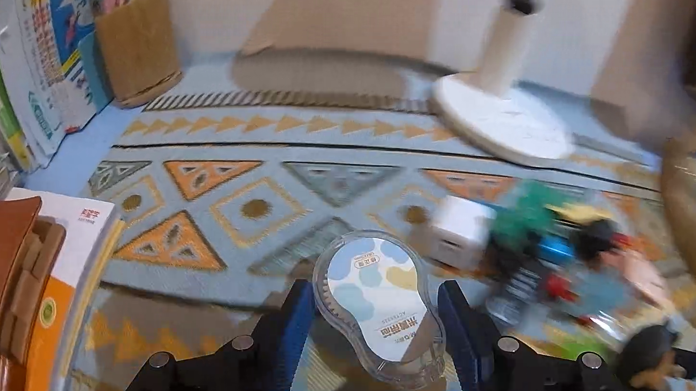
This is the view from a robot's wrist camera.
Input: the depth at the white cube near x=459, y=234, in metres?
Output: approximately 0.145 metres
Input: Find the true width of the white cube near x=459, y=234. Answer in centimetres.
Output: approximately 3.2 centimetres
